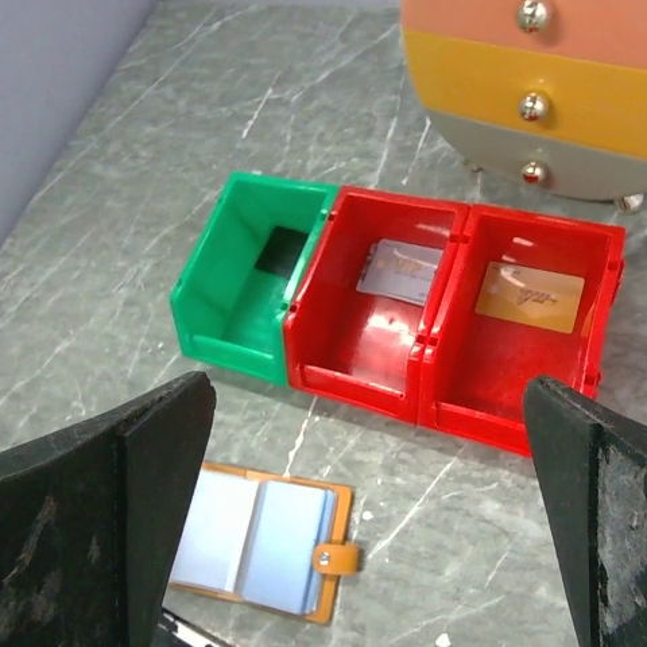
gripper tip distance to the card holder @ (262, 545) (m): 0.352
